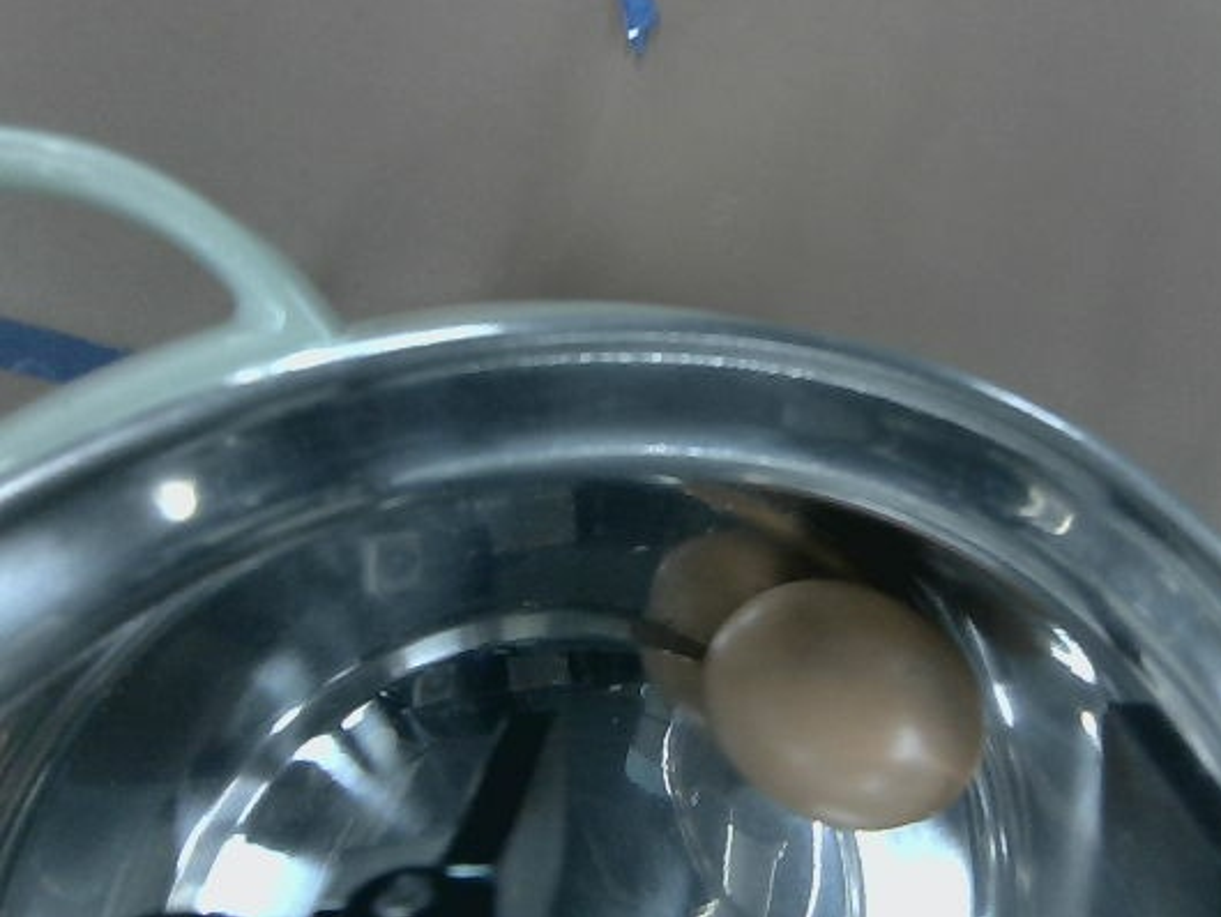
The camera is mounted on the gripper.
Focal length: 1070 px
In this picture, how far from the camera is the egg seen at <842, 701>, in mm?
185
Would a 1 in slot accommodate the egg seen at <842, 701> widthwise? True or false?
False.
